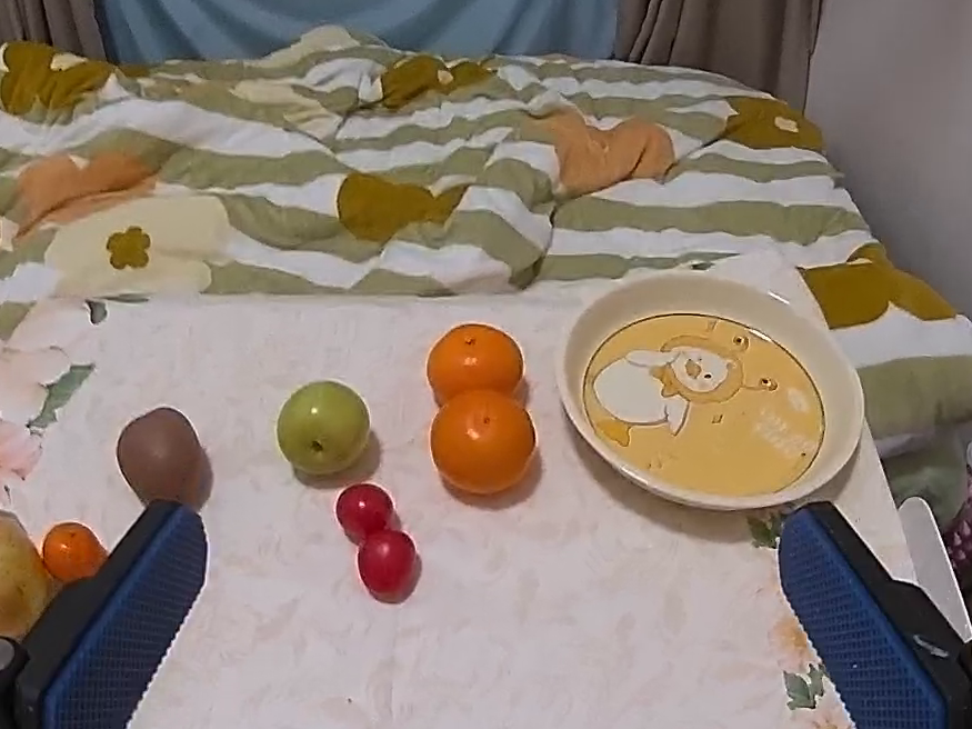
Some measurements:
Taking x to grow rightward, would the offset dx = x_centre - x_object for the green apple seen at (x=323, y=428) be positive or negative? positive
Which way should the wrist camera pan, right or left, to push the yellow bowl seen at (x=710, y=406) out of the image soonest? left
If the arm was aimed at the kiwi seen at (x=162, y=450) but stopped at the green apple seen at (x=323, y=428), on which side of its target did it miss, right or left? right
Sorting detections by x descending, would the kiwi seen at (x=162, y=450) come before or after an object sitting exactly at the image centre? after
